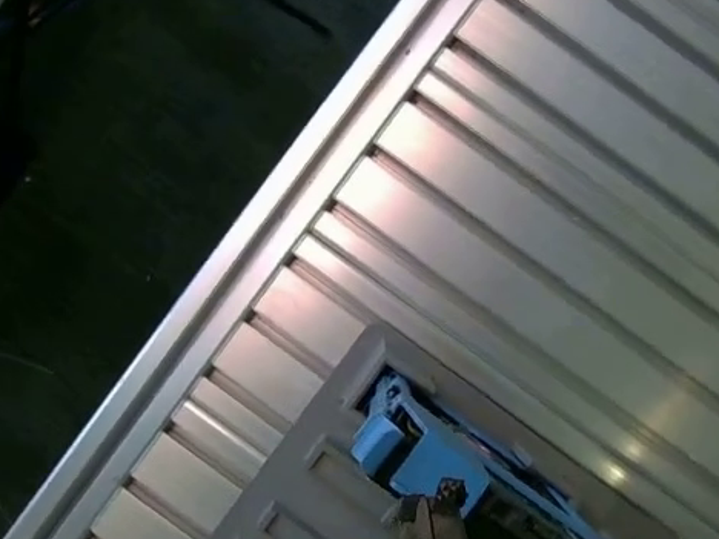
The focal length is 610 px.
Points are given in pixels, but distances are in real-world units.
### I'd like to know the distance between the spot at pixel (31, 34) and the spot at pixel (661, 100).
49.1 inches.

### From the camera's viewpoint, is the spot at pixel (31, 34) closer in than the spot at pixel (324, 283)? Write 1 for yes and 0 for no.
0

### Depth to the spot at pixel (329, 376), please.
13.6 inches.

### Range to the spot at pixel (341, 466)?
13.2 inches.

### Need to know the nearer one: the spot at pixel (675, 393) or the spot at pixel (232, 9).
The spot at pixel (675, 393).

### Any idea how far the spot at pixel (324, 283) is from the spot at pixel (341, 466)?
4.1 inches.

